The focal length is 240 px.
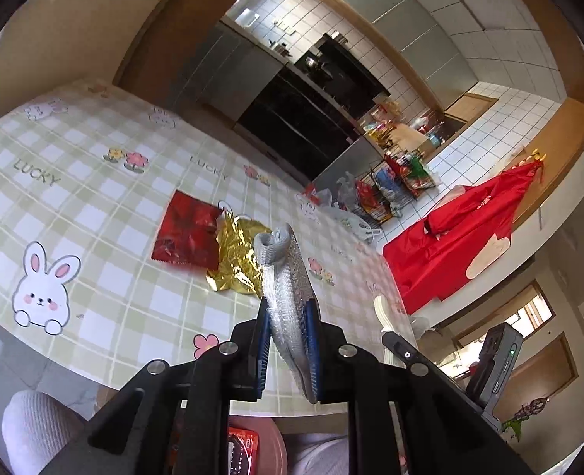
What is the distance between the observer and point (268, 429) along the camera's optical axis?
0.32 meters

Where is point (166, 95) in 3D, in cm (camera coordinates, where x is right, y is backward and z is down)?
(-55.0, -80.5, -62.9)

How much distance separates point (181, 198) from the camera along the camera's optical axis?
1.125 ft

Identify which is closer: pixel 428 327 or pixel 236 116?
pixel 428 327

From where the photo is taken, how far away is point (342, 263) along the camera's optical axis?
2.069ft

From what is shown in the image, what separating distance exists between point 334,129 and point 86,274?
2129 millimetres

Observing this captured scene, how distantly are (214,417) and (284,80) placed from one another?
215.8 cm

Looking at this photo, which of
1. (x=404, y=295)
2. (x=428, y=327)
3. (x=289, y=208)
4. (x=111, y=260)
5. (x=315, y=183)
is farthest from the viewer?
(x=315, y=183)

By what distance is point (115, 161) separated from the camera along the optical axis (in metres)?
0.29

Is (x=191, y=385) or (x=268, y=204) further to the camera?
(x=268, y=204)

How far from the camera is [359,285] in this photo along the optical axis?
2.040ft

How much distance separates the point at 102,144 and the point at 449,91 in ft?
9.23

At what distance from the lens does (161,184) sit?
33.9 cm

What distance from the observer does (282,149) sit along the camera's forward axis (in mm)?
2119

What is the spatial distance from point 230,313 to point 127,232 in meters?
0.17

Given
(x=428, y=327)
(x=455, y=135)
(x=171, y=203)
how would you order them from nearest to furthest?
(x=171, y=203), (x=428, y=327), (x=455, y=135)

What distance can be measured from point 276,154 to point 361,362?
2.24 metres

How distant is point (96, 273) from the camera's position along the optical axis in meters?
0.19

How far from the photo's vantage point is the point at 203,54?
3.155 feet

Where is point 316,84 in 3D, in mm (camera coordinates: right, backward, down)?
(231, -1851, -1401)

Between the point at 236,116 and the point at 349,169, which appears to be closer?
the point at 236,116

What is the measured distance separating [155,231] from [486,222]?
45.50 inches

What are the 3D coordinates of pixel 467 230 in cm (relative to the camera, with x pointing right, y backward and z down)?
(75.9, -82.5, -3.4)
